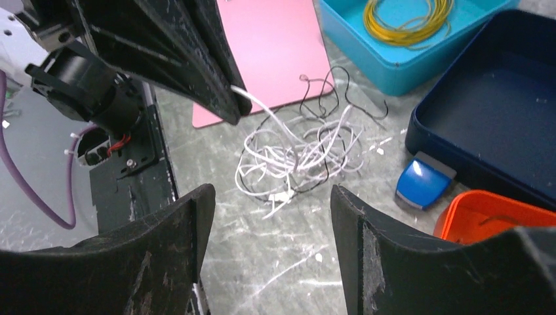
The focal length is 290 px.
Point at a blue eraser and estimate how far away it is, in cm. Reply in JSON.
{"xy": [427, 176], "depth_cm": 29.0}
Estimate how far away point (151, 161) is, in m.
0.410
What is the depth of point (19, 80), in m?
0.316
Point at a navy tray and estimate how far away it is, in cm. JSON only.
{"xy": [483, 121], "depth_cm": 32.0}
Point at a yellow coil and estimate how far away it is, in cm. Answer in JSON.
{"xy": [406, 35], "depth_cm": 38.5}
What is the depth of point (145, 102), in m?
0.472
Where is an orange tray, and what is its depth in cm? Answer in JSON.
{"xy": [483, 213], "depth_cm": 27.6}
